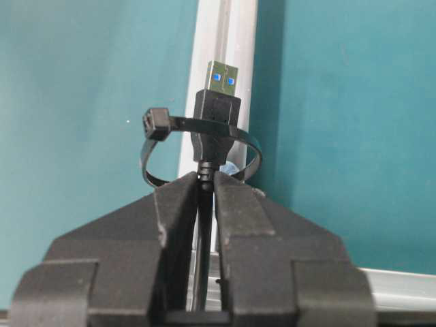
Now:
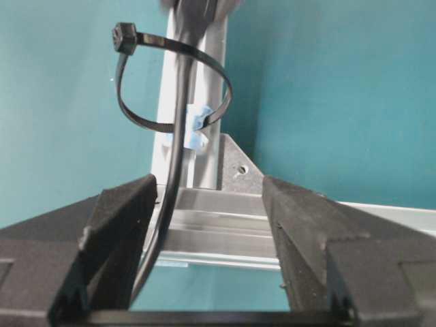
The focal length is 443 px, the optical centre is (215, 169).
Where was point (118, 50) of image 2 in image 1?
[149, 137]
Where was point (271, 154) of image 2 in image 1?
[293, 205]
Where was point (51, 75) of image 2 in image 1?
[64, 114]
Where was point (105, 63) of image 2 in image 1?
[120, 101]
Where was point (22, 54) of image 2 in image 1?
[33, 90]
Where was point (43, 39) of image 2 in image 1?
[56, 73]
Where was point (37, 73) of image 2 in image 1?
[49, 111]
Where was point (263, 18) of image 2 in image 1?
[287, 54]
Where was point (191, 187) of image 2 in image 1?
[212, 250]
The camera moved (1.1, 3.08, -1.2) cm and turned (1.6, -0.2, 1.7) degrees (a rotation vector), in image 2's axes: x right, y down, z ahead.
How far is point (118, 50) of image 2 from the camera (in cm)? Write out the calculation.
In image 1: (149, 137)
Lens distortion: small
With the camera's turn undone = (149, 137) rotated by (-1.6, 0.2, -1.7) degrees = (150, 151)
Shift in y = 151 - 50 = 101 px
Pixels from centre = 151 - 169 = -18 px
Depth = (focal length · move down - pixels from centre · move ahead) / shift = (443 · 3.08 - (-18) · (-1.2)) / 101 = (1364.44 - 21.6) / 101 = 1342.84 / 101 = 13.3 cm
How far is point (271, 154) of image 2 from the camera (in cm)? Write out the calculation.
In image 1: (293, 205)
Lens distortion: small
With the camera's turn undone = (293, 205) rotated by (-1.6, 0.2, -1.7) degrees = (296, 215)
Shift in y = 215 - 154 = 61 px
Pixels from centre = 215 - 169 = 46 px
Depth = (focal length · move down - pixels from centre · move ahead) / shift = (443 · 3.08 - 46 · (-1.2)) / 61 = (1364.44 - (-55.2)) / 61 = 1419.64 / 61 = 23.3 cm
